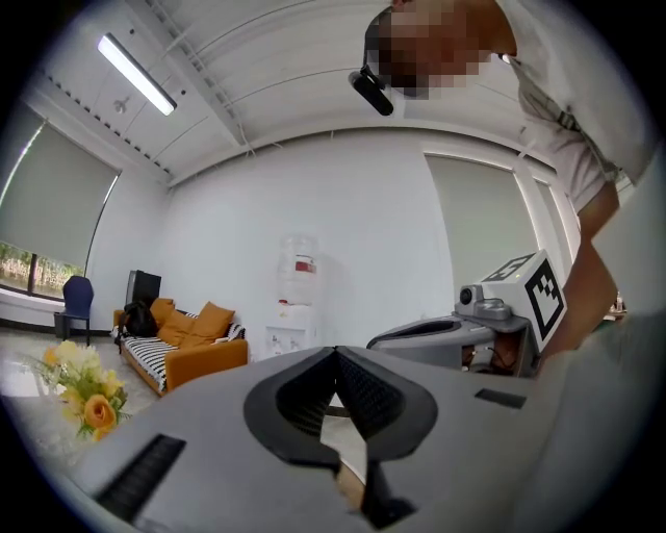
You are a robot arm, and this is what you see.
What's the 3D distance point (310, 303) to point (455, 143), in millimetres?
approx. 2427 millimetres
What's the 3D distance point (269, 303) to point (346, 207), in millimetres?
approx. 1051 millimetres
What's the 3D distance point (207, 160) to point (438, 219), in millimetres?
approx. 3195 millimetres
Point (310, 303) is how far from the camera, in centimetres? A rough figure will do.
approx. 102 centimetres
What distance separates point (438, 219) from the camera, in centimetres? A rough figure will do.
approx. 116 centimetres
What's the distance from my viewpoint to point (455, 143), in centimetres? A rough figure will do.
approx. 133 centimetres
